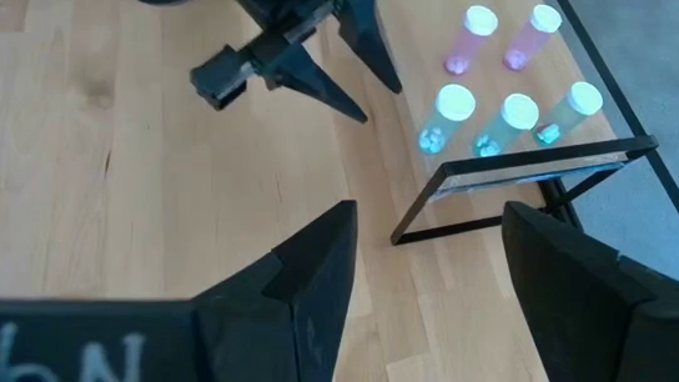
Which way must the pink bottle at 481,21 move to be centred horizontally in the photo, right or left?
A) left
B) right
A
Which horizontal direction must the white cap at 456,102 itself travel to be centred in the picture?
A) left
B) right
A
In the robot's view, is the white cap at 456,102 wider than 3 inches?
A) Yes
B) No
B
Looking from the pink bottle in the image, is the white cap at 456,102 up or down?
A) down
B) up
A
